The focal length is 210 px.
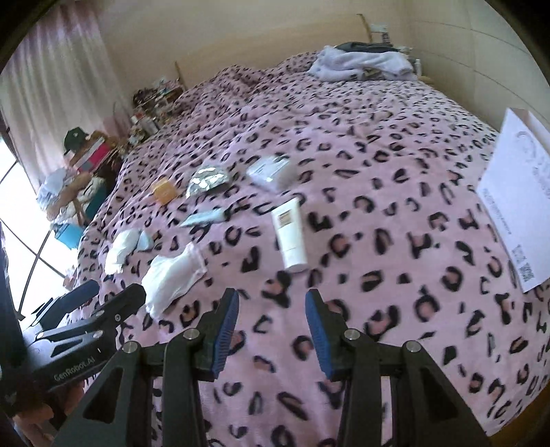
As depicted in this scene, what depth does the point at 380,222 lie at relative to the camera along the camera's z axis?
0.864ft

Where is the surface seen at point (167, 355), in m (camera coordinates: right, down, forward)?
(-0.040, 0.046, 0.065)

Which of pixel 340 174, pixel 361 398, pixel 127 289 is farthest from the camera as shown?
pixel 340 174

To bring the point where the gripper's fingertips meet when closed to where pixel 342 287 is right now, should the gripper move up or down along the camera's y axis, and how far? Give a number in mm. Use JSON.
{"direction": "down", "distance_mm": 25}

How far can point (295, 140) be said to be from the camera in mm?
452

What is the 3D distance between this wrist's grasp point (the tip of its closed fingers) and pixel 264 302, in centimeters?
14.1

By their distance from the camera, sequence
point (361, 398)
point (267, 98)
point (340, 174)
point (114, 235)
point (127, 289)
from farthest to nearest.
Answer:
point (267, 98)
point (114, 235)
point (340, 174)
point (127, 289)
point (361, 398)

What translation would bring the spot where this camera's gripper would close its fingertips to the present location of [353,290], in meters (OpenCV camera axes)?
(0.098, 0.028, 0.105)

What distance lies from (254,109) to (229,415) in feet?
2.530

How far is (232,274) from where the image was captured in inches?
11.79

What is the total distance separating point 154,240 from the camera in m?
0.403

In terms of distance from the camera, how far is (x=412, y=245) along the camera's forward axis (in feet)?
0.758

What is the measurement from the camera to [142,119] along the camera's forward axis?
1.387m

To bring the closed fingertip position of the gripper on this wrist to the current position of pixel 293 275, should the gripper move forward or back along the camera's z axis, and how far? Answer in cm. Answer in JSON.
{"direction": "forward", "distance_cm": 14.2}

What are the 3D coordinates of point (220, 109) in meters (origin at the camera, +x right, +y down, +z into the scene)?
(-0.232, -0.596, 0.837)

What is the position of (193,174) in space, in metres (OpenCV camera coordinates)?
(-0.210, -0.169, 0.528)

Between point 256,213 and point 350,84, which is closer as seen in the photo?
point 256,213

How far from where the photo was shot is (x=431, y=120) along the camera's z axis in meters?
0.375

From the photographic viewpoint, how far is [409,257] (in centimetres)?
22.5

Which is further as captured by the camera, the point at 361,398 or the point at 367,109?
the point at 367,109

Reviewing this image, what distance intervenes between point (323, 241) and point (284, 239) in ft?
0.176

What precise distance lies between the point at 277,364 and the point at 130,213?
54.2 cm

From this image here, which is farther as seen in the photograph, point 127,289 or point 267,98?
point 267,98

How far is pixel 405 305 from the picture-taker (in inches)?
7.80

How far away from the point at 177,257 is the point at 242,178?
219 millimetres

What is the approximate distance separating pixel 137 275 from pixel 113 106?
186.2 cm

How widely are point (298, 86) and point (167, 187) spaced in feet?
2.405
